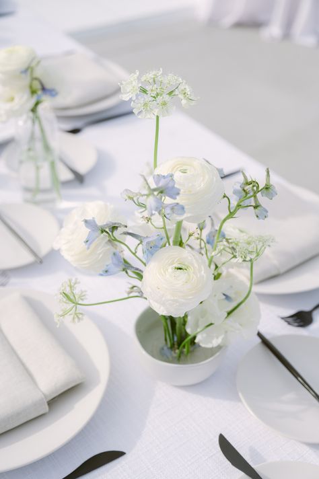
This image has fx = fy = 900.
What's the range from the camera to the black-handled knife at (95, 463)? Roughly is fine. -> Around 3ft.
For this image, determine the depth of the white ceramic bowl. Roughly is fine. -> Depth: 3ft.
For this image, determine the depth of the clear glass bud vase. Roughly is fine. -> Looks like 5ft.
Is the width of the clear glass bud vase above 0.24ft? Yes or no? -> no
